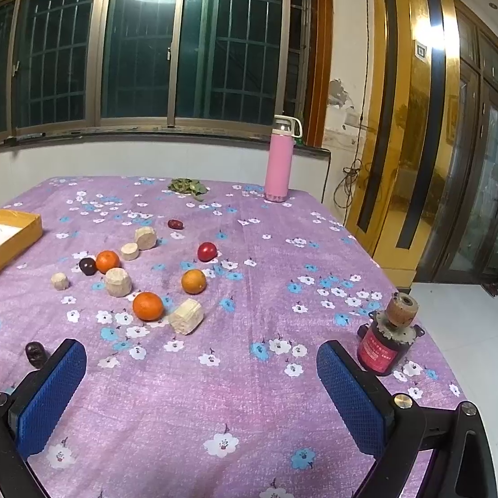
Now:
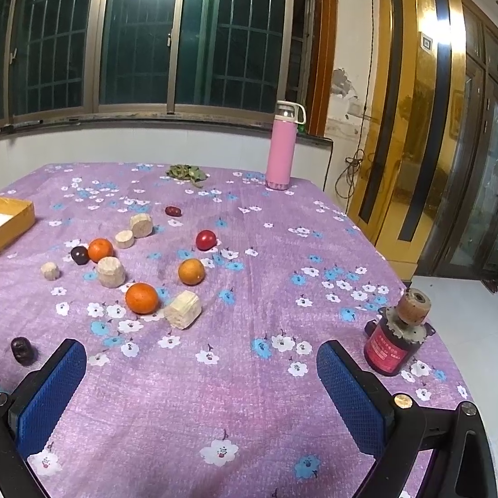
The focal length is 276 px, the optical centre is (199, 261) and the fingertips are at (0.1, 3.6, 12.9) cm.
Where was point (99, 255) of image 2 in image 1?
[106, 266]
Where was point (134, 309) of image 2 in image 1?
[140, 316]
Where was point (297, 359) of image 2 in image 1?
[293, 361]
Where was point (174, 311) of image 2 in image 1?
[179, 318]
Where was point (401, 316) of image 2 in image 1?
[390, 319]
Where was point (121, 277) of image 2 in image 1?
[128, 287]
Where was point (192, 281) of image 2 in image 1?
[194, 290]
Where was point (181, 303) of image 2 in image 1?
[185, 310]
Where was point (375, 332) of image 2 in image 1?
[367, 334]
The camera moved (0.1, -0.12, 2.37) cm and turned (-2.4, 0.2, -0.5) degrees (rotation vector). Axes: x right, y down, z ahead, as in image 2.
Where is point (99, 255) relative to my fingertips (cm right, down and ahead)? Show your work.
In image 1: (106, 266)
Lens distortion: small
Without the rotation = (106, 266) rotated by (2.4, -0.2, 0.5) degrees = (105, 254)
Parallax in x = 105 - 99 = 6 px, too small to triangulate
Depth ~ 34.5 cm
Right of the camera ~ -13.2 cm
Down from the camera ~ -0.7 cm
Offset = (right, down, depth) - fingertips = (-13.2, -0.7, 34.5) - (0.1, 3.6, 12.9) = (-13.3, -4.3, 21.6) cm
Between the fingers? no
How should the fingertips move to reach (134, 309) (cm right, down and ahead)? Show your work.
In image 1: (140, 316)
Lens distortion: small
Without the rotation = (140, 316) rotated by (2.4, -0.2, 0.5) degrees = (139, 304)
Parallax in x = 139 - 134 = 5 px, too small to triangulate
Depth ~ 27.7 cm
Right of the camera ~ -6.8 cm
Down from the camera ~ 5.0 cm
Offset = (right, down, depth) - fingertips = (-6.8, 5.0, 27.7) - (0.1, 3.6, 12.9) = (-6.9, 1.4, 14.8) cm
Between the fingers? no
